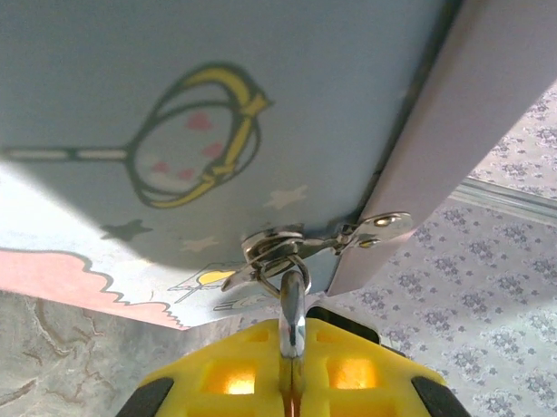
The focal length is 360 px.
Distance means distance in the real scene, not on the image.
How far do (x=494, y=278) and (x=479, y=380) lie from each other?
0.663 ft

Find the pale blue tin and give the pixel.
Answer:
(171, 43)

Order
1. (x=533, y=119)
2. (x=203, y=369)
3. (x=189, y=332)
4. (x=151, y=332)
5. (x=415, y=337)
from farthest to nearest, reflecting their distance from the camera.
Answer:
1. (x=415, y=337)
2. (x=533, y=119)
3. (x=189, y=332)
4. (x=151, y=332)
5. (x=203, y=369)

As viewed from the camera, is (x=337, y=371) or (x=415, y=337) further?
(x=415, y=337)

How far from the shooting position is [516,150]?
66.3 cm

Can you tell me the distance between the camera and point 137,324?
25.4cm

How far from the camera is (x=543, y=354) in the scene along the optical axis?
0.657 m

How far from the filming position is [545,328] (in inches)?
26.57

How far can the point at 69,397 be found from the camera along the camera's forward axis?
0.201 metres

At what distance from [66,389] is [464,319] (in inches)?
27.59

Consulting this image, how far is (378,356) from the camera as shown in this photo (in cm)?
6.9

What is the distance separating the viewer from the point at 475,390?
2.100ft

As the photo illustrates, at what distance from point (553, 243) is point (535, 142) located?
0.254 meters

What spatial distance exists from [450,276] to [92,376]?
0.693 metres

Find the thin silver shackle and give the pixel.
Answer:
(292, 310)

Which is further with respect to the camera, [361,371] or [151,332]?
[151,332]

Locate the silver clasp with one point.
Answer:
(289, 245)

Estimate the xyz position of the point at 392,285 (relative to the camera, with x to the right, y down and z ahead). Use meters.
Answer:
(0.234, 0.157, 0.725)

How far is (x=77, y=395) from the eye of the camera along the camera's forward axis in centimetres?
20.8

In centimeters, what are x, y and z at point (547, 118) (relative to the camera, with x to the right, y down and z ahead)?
(44.9, -15.1, 57.9)
